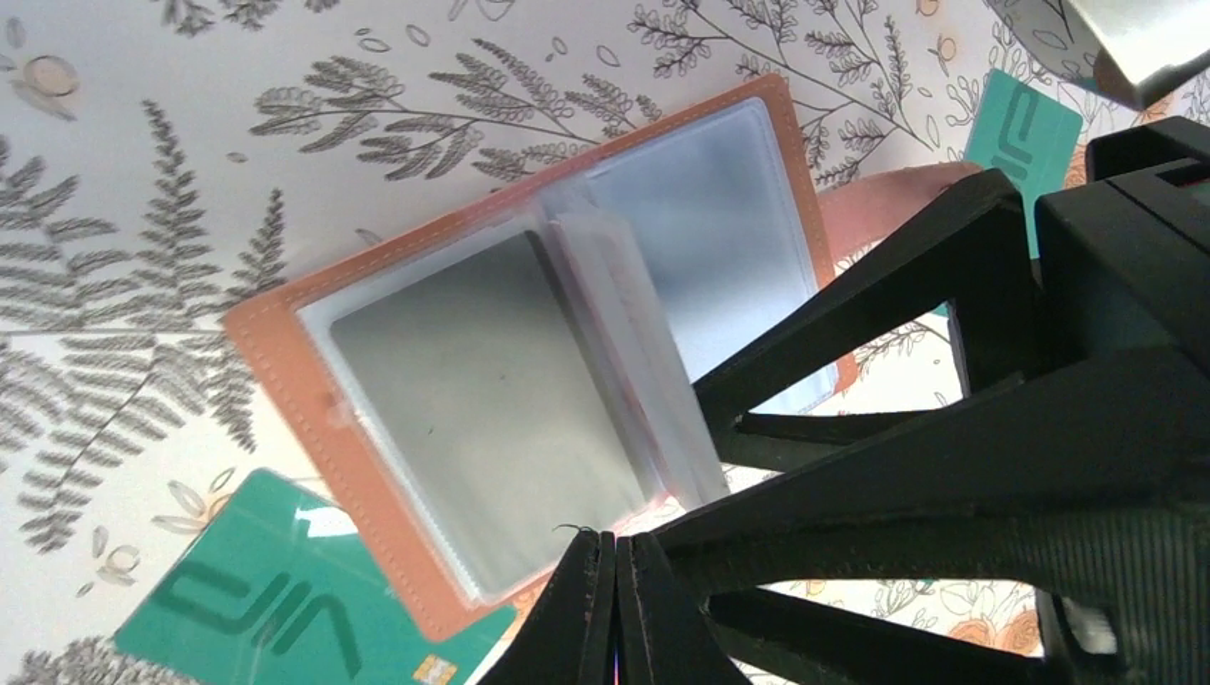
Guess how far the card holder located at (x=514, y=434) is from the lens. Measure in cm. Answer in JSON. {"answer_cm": 16.9}
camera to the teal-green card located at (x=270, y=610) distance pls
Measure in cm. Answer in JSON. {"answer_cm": 15.7}
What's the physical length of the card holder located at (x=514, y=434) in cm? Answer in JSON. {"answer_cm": 16.0}
